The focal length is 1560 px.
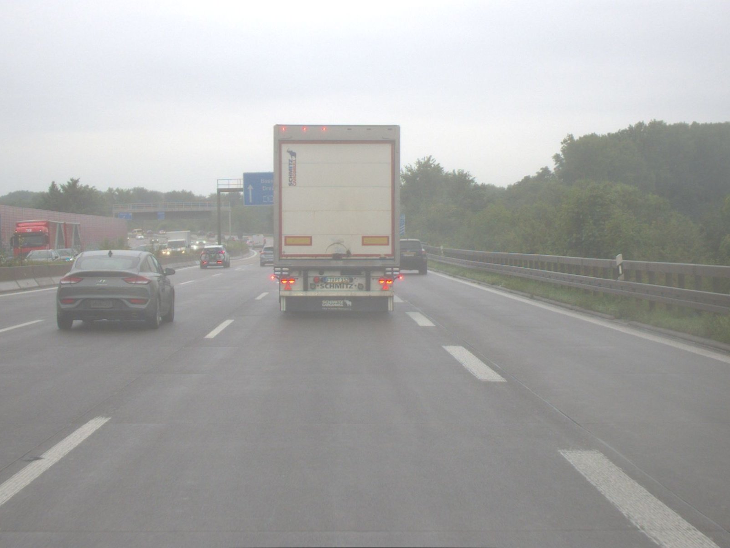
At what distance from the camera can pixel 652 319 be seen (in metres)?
29.5

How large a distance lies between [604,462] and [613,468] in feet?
0.73

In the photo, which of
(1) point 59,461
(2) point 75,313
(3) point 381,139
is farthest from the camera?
(3) point 381,139

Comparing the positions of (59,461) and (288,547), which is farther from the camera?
(59,461)

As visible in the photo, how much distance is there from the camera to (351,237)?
102 feet

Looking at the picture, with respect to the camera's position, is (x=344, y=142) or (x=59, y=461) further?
(x=344, y=142)

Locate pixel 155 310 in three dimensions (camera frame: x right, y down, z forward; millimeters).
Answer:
(-3489, 597, 26028)

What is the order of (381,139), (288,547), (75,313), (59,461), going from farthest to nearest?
(381,139) → (75,313) → (59,461) → (288,547)

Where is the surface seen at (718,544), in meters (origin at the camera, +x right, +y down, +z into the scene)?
(1.86, 1.41, 8.22)

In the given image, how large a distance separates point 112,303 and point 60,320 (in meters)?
1.08

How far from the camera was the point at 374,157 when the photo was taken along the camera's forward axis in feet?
102

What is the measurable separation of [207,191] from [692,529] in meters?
23.0

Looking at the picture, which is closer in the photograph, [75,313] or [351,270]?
[75,313]

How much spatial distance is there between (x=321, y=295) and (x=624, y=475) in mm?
20583

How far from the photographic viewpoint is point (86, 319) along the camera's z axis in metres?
25.8

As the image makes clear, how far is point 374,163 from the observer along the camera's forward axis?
31096 millimetres

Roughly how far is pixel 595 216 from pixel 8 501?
192 feet

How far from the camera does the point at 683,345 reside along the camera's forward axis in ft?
79.3

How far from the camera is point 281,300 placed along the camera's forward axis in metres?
31.1

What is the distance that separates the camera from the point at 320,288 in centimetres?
3105

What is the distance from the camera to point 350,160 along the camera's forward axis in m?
31.1

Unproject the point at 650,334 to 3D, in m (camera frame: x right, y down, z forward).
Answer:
(4.92, 1.04, 26.99)

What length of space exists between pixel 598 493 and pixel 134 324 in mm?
17387
